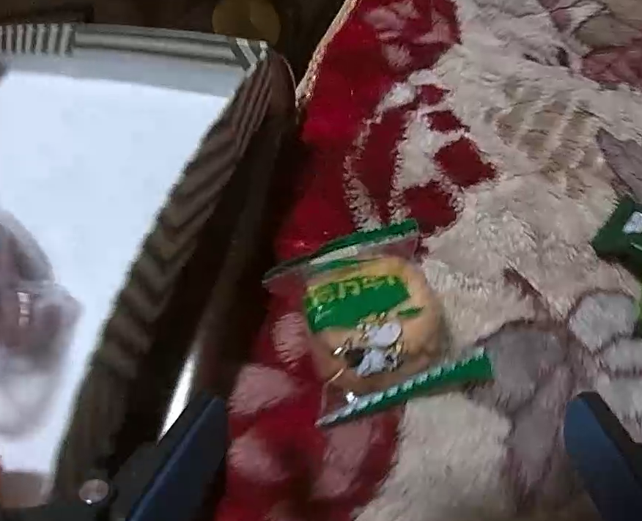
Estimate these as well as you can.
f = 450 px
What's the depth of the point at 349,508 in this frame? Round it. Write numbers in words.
fifteen centimetres
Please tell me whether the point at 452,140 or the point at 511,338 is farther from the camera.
the point at 452,140
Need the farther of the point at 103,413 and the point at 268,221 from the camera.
the point at 268,221
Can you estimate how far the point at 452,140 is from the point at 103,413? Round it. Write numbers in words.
twenty centimetres
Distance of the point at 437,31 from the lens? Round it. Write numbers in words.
twenty-nine centimetres
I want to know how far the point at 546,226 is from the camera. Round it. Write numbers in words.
twenty centimetres
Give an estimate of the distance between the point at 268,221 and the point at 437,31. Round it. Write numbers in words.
twenty centimetres
